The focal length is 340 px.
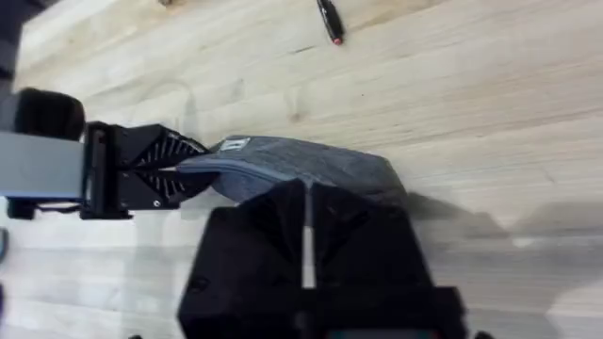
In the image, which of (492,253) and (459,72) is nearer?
(492,253)

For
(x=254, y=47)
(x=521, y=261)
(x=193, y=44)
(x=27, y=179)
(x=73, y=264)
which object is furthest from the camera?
(x=73, y=264)

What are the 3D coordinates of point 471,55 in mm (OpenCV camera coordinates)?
(152, -101, 316)

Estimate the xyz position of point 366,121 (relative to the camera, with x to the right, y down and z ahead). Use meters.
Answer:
(0.063, -0.045, 0.357)

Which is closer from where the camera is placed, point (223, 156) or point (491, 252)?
point (491, 252)

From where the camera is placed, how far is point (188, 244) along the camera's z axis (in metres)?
0.450

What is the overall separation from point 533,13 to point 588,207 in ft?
0.552

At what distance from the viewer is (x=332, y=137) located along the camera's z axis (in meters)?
0.374

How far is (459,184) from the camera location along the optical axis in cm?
30.4

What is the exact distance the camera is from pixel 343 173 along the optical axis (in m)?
0.286

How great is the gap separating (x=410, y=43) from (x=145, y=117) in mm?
412

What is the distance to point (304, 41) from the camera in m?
0.414

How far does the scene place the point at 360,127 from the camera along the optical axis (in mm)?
359

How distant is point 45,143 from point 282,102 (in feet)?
0.800

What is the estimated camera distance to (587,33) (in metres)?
0.275

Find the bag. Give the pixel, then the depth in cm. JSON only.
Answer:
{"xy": [301, 164], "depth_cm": 29.1}

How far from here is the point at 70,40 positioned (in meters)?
0.722

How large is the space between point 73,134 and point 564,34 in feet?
1.672
